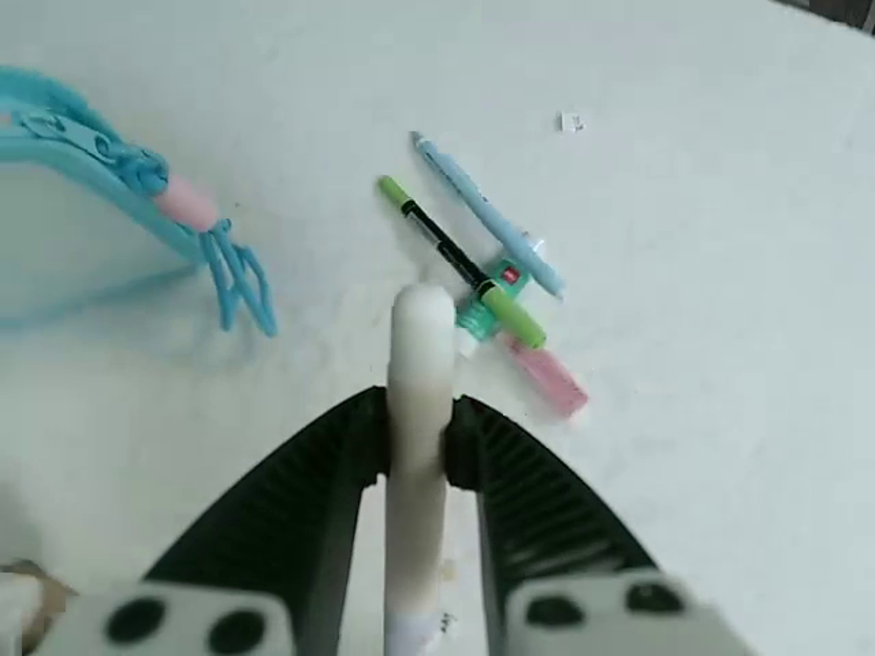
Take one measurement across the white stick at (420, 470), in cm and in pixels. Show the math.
Physical span ≈ 1.2 cm
Edge pixels: (390, 469), (443, 471)
Span in pixels = √((443 − 390)² + (471 − 469)²) = 53 px
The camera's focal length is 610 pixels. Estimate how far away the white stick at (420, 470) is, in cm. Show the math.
Depth = focal length × physical span / span in pixels = 610 × 1.2 / 53 = 13.8 cm
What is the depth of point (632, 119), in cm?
38.9
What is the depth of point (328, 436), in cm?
12.0
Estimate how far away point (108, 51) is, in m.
0.400
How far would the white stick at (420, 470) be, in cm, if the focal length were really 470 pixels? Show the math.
Depth = focal length × physical span / span in pixels = 470 × 1.2 / 53 = 10.6 cm
